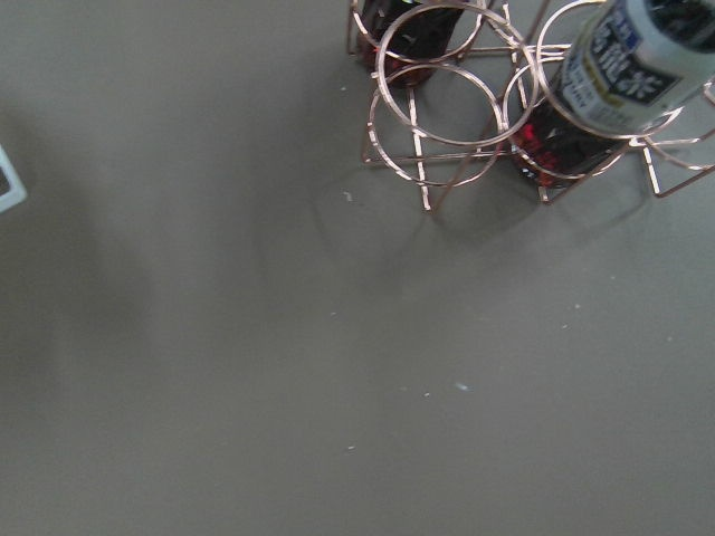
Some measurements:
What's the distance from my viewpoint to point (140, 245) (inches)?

14.3 in.

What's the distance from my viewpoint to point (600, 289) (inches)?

15.0 in.

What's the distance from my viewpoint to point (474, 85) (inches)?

16.0 in.

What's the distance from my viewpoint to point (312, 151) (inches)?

15.2 in.

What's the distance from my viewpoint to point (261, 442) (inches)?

13.5 in.

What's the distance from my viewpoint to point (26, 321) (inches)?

13.7 in.

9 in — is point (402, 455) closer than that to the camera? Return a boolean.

False

